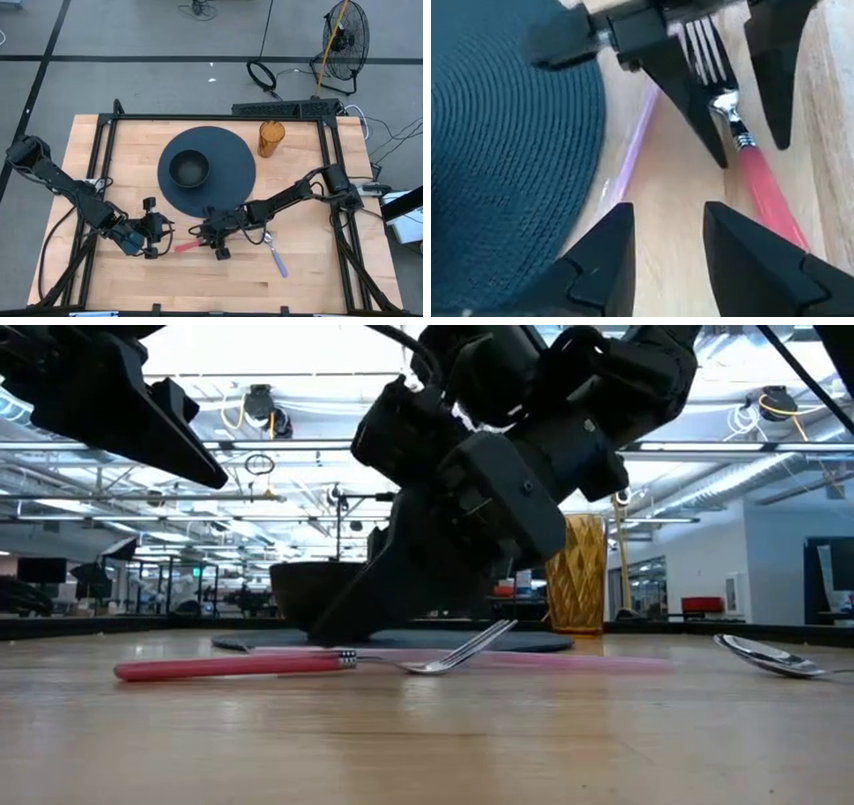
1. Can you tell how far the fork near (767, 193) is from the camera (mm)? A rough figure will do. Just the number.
229
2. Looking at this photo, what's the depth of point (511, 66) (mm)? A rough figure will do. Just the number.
302
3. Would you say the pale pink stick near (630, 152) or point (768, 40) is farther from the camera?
pale pink stick near (630, 152)
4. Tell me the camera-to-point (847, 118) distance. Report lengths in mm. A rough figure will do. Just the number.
246
